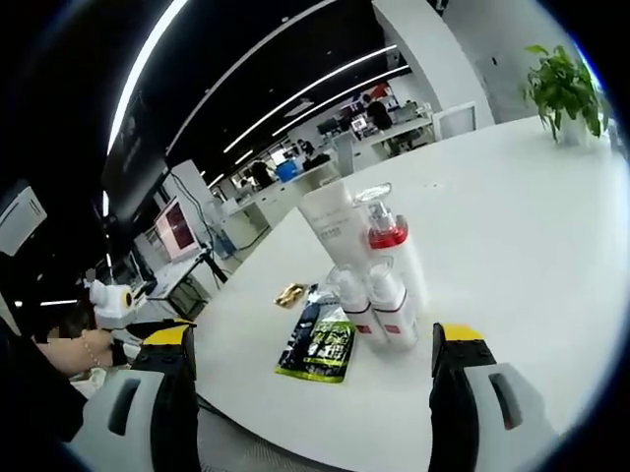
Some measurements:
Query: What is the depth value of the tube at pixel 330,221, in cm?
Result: 21.3
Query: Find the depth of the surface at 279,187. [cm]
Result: 286.7
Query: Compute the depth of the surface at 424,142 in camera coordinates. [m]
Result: 2.735
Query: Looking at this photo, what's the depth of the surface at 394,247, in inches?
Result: 7.1
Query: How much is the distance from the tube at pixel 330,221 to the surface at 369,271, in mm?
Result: 70
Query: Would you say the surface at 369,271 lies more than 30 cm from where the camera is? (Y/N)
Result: N.
